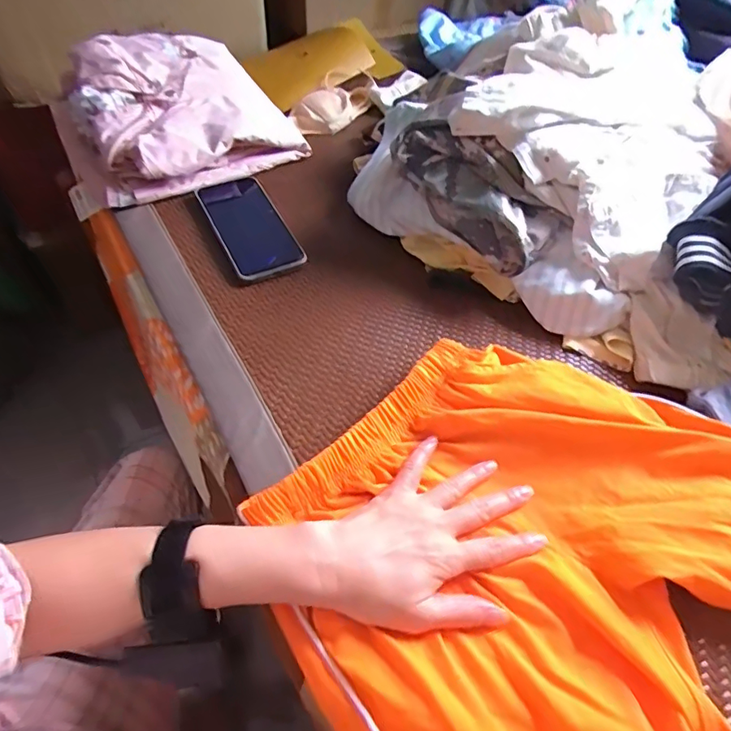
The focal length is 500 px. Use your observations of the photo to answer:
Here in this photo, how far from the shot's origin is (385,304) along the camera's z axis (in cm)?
51.6

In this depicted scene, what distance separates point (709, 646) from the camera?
1.138 ft

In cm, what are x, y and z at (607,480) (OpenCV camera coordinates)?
(19.1, 9.1, 39.6)

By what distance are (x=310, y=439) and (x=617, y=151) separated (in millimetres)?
407

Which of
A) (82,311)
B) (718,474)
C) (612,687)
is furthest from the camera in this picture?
(82,311)

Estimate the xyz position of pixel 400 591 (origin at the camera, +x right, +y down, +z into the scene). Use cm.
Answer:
(2.3, 14.7, 32.6)

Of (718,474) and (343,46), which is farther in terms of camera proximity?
(343,46)

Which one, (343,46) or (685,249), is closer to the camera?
(685,249)

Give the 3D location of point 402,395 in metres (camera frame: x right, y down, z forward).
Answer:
(0.031, 0.025, 0.424)

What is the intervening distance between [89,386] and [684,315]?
3.687 ft

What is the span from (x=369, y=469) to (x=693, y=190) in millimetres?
444

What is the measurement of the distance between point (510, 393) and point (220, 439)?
24.9cm

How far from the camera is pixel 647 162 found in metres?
0.504

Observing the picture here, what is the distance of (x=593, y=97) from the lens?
49.9cm

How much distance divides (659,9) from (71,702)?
1026 mm

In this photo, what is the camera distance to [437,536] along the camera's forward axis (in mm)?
353

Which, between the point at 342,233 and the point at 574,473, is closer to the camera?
the point at 574,473

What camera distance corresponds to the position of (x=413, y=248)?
569mm

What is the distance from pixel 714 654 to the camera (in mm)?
344

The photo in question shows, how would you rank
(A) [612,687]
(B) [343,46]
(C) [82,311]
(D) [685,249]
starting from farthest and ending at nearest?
(C) [82,311]
(B) [343,46]
(D) [685,249]
(A) [612,687]

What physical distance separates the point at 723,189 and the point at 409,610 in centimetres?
48.0

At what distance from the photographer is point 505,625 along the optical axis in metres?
0.339

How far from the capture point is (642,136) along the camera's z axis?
1.654ft
